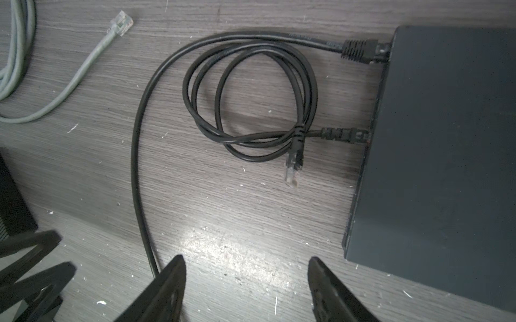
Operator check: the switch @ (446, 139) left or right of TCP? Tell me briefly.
Looks like right.
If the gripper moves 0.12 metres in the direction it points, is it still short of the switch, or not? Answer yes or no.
no
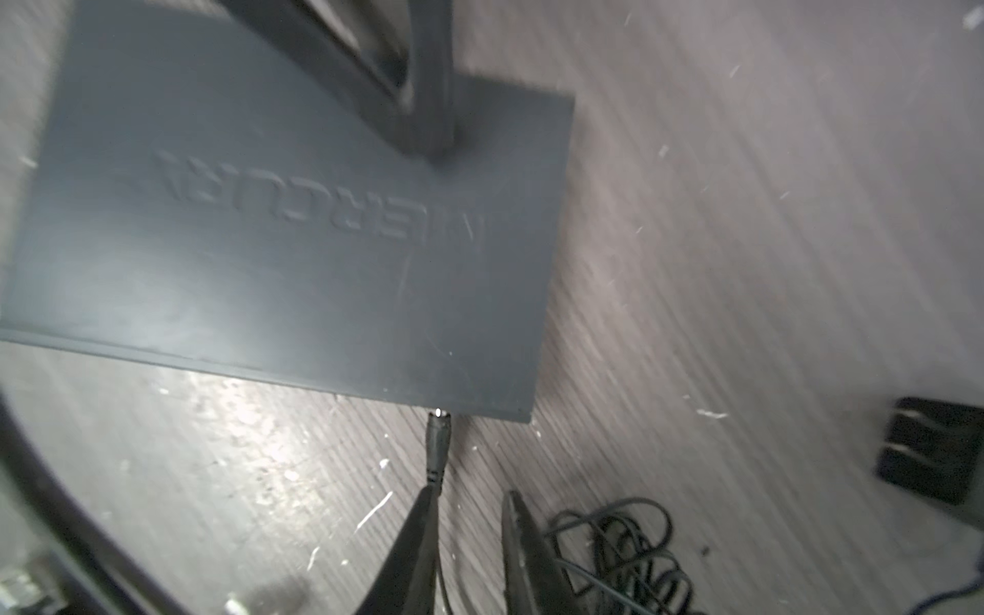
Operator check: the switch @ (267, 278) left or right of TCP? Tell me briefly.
Looks like left.
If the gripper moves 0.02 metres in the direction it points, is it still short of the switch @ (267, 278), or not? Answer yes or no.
yes
